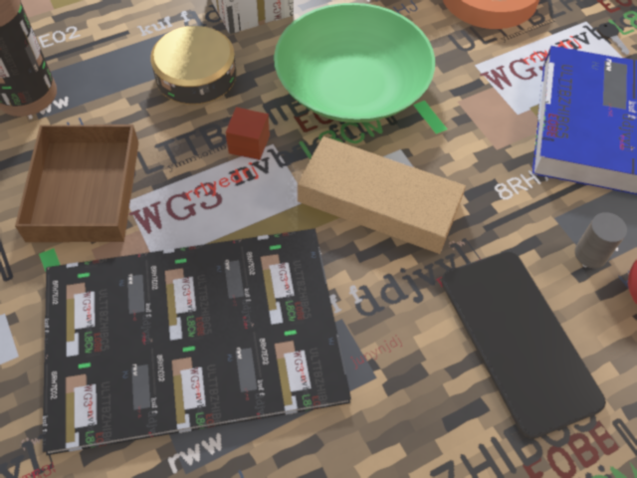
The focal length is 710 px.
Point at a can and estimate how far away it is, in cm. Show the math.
Location: (194, 65)
Opposite edges: (153, 72), (234, 58)
Size in pixels = sqrt((234 - 153)**2 + (72 - 58)**2) = 82 px
Physical size ~ 8.2 cm
Distance = focal length * physical size / size in pixels = 710 * 8.2 / 82 = 71.0 cm
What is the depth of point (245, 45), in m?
0.780
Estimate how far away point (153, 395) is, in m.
0.561
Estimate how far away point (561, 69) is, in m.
0.729
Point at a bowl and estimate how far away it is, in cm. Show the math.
Location: (354, 62)
Opposite edges: (275, 62), (434, 62)
Size in pixels = 434 - 275 = 159 px
Physical size ~ 16.1 cm
Distance = focal length * physical size / size in pixels = 710 * 16.1 / 159 = 71.9 cm
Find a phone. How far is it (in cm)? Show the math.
Location: (523, 345)
Opposite edges: (480, 260), (568, 425)
Size in pixels = sqrt((568 - 480)**2 + (425 - 260)**2) = 187 px
Physical size ~ 15.6 cm
Distance = focal length * physical size / size in pixels = 710 * 15.6 / 187 = 59.2 cm
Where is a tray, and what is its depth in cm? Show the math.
Location: (79, 183)
Opposite edges: (25, 183), (132, 183)
Size in pixels = 132 - 25 = 107 px
Physical size ~ 9.5 cm
Distance = focal length * physical size / size in pixels = 710 * 9.5 / 107 = 63.0 cm
